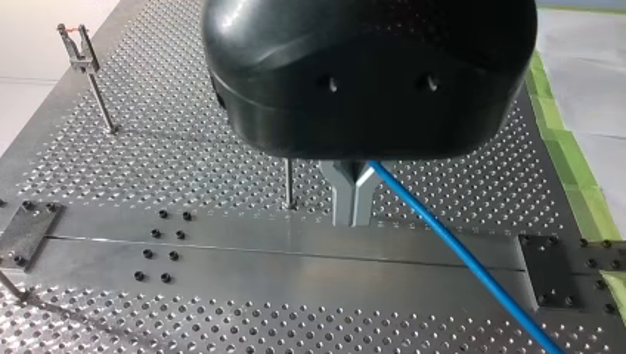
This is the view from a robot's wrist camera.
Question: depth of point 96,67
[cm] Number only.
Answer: 59.8

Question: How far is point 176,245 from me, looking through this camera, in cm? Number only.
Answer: 54.4

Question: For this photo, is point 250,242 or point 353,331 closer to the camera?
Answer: point 353,331

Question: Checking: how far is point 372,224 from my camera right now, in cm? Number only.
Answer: 57.5

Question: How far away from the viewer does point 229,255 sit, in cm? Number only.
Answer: 53.8

